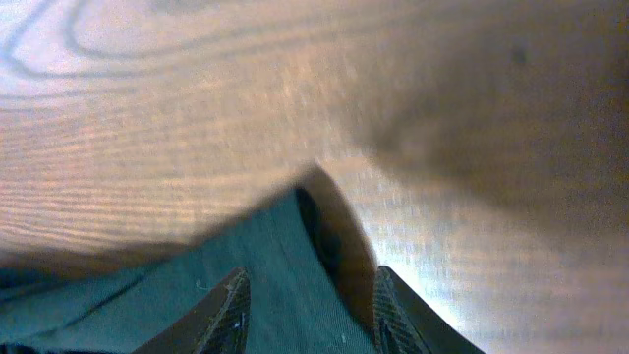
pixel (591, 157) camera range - 118mm
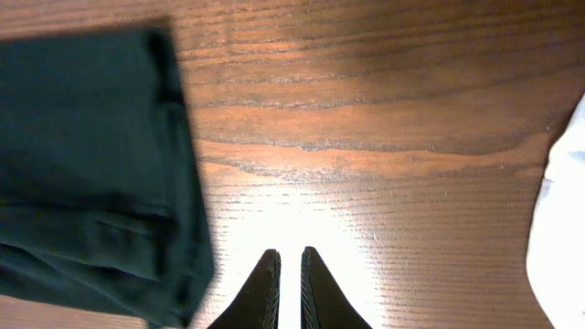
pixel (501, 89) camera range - 164mm
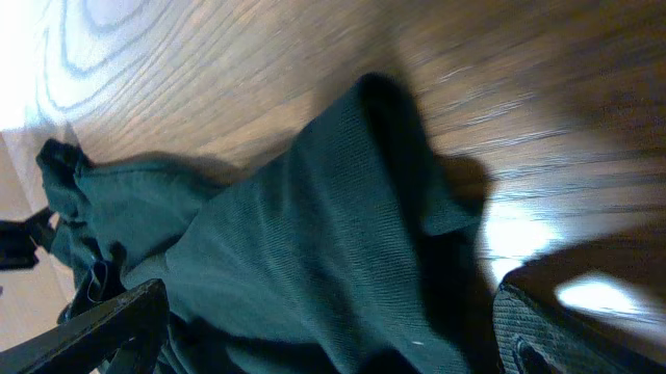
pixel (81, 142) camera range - 342mm
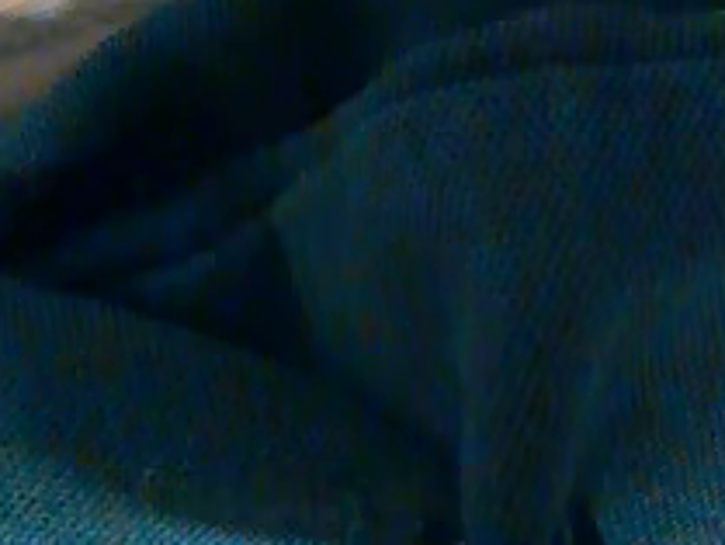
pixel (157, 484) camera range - 109mm
